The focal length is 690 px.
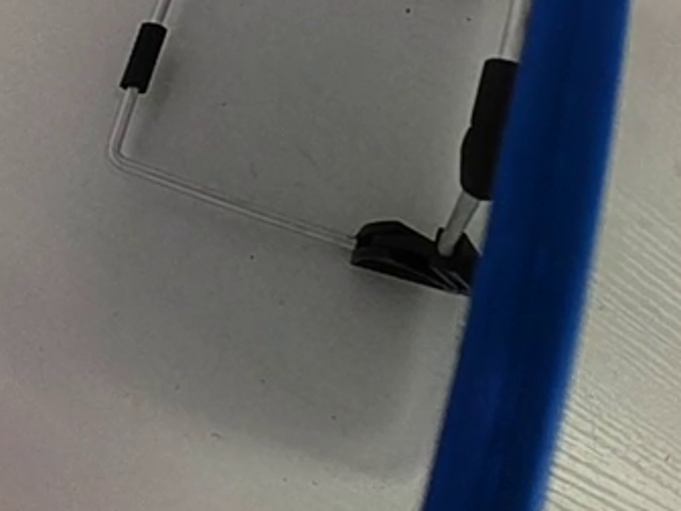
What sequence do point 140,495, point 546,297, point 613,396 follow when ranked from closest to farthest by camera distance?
point 546,297, point 140,495, point 613,396

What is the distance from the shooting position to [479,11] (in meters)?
0.282

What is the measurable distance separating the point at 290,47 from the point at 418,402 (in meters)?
0.147

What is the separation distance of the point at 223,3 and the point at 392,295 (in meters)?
0.138

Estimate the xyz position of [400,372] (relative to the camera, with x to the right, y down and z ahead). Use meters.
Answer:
(0.021, 0.043, 0.250)

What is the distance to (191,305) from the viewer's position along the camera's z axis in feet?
0.813

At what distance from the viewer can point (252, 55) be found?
0.268 m

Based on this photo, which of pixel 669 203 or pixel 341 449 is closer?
pixel 341 449

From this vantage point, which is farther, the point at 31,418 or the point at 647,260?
the point at 647,260

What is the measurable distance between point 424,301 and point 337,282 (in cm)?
3.3

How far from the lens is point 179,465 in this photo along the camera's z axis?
0.236 metres

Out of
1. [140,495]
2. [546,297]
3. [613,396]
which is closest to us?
[546,297]

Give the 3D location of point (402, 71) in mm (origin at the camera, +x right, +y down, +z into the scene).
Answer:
(24, -74, 272)

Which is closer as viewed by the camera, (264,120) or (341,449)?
(341,449)

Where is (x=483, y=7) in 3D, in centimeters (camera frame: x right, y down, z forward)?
(6.1, -10.8, 28.3)

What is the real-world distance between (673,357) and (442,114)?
0.456ft

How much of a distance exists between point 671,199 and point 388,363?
142 mm

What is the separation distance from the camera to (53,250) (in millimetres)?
246

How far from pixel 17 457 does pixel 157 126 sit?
136 millimetres

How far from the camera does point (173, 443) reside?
0.238 m

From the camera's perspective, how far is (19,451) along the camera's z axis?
0.231 metres

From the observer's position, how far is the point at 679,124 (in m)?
0.281

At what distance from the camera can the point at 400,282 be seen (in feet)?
0.839
